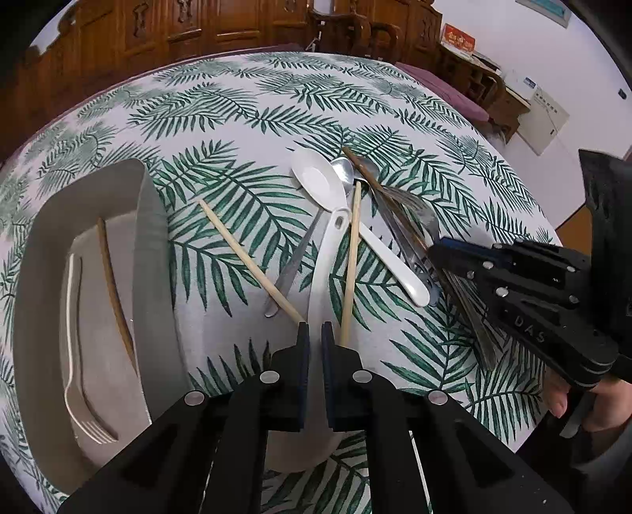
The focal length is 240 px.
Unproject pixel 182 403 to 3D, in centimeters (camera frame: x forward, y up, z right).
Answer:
(6.0, -4.2, -4.2)

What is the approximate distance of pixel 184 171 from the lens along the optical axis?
189 mm

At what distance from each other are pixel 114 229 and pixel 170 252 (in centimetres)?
6.7

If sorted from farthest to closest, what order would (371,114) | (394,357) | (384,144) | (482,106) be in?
1. (482,106)
2. (371,114)
3. (384,144)
4. (394,357)

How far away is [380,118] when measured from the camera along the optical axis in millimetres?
283

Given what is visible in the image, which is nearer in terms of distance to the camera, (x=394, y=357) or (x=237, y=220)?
(x=394, y=357)

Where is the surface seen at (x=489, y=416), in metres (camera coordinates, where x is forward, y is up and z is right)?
(0.128, -0.117, 0.137)

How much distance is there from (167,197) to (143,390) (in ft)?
0.534

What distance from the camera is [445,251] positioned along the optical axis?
153mm

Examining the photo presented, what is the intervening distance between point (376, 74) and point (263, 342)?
574mm

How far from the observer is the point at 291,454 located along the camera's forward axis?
0.106 m

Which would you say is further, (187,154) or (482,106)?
(482,106)

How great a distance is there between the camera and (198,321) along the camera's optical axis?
13.6 centimetres

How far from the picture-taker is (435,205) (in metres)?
0.215

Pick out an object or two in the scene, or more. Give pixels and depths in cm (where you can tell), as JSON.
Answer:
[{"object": "grey tray", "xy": [152, 253], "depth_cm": 11.8}, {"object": "pale fork", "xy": [73, 356]}, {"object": "white ladle", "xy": [322, 253], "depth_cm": 16.8}]

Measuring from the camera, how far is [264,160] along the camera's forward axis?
0.207 metres

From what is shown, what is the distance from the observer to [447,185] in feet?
0.775

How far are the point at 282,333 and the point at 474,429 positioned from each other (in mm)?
115
